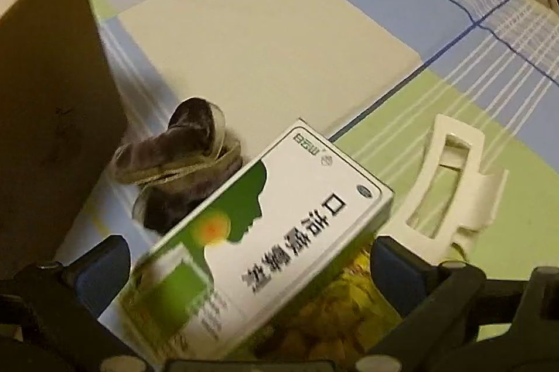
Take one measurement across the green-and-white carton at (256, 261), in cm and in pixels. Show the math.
True span ≈ 5.4 cm
Edges: (205, 202), (295, 305)
Span in the image = sqrt((295 - 205)^2 + (305 - 202)^2) = 137 px
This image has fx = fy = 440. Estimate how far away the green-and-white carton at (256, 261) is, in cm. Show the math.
Distance from the camera = focal length * true span / span in the image = 440 * 5.4 / 137 = 17.3 cm
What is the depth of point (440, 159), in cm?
20.5
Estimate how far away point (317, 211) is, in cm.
16.8
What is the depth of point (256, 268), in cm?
15.8
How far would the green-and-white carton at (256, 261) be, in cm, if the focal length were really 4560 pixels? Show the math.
Distance from the camera = focal length * true span / span in the image = 4560 * 5.4 / 137 = 179.7 cm
